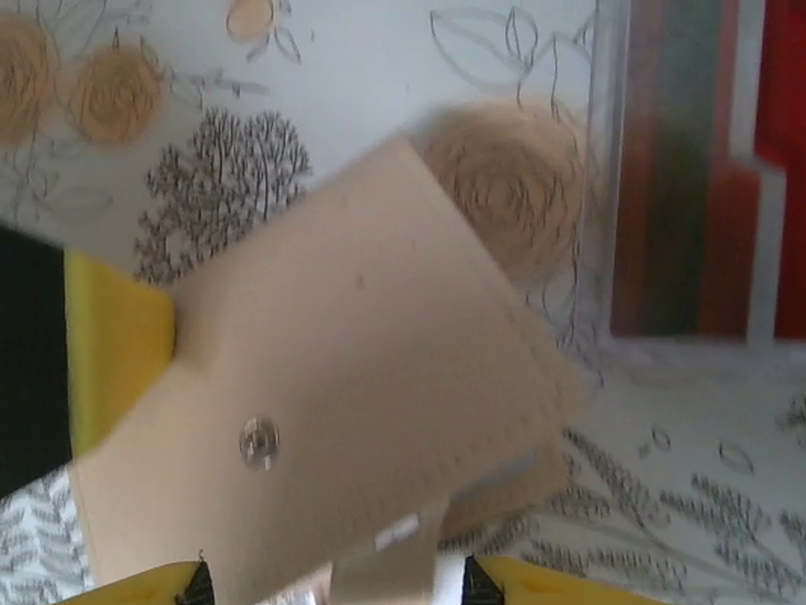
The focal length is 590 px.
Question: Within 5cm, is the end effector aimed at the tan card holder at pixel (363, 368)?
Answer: Yep.

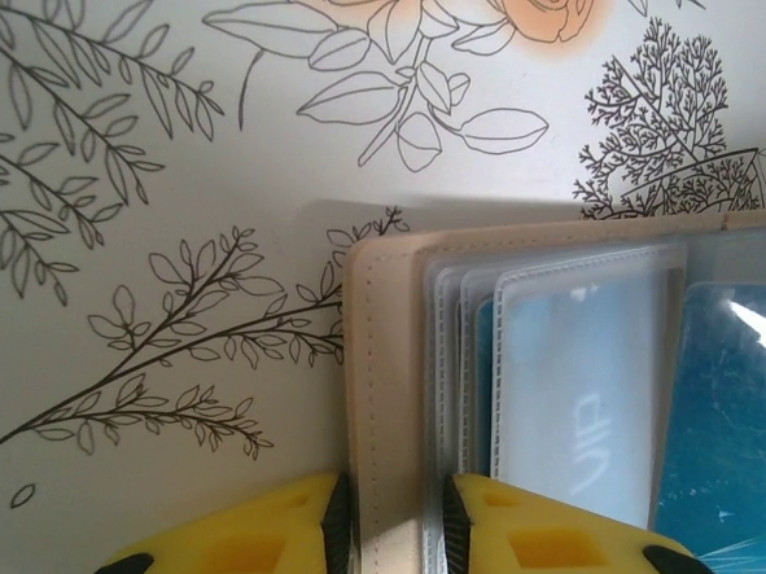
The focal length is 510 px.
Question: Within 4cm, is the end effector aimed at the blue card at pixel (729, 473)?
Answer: Nope.

